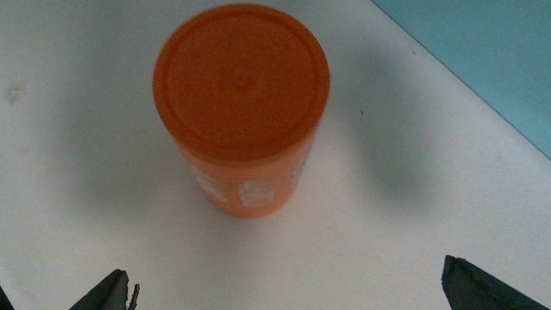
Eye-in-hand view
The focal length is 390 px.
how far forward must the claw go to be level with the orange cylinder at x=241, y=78 2.6 cm or so.
